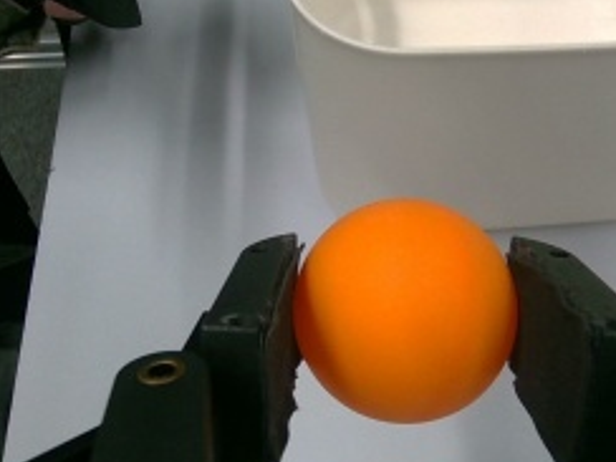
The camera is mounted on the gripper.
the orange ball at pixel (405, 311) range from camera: 8.1 cm
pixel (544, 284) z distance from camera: 8.1 cm
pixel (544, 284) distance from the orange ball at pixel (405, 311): 2.2 cm
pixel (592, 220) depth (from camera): 27.7 cm
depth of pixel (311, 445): 25.1 cm
